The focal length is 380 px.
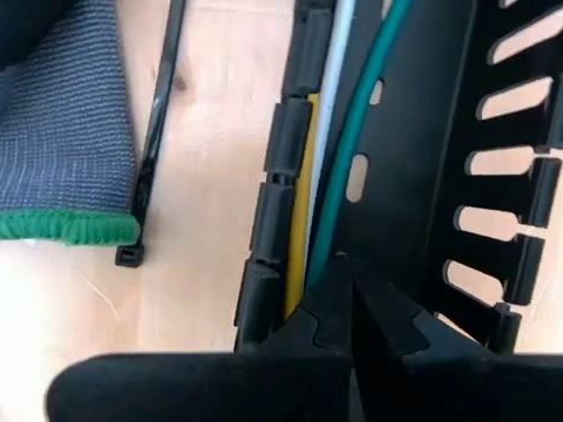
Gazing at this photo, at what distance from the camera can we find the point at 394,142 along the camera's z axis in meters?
0.11

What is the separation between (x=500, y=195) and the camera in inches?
3.39

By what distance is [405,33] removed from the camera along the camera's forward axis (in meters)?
0.10

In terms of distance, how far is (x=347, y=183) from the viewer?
10.8 centimetres

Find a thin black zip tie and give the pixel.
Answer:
[155, 129]

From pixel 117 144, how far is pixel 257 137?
1.43 inches

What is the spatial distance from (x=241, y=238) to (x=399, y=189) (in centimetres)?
4.8

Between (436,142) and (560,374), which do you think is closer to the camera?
(560,374)

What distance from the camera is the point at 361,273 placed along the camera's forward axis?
0.305 ft

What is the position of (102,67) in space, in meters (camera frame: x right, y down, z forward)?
(-0.045, -0.037, 0.101)

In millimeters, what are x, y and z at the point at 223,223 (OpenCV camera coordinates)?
(-16, 4, 110)

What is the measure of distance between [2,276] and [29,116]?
45mm

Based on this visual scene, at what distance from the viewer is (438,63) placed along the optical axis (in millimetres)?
105

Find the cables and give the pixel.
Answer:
(339, 177)

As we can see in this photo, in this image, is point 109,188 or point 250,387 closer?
point 250,387

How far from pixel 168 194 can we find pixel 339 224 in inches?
1.93

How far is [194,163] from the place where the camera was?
0.357 ft

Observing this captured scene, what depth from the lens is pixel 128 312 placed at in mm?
111

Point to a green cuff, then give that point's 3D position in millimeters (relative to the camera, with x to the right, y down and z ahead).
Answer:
[41,227], at (-52, 4, 87)
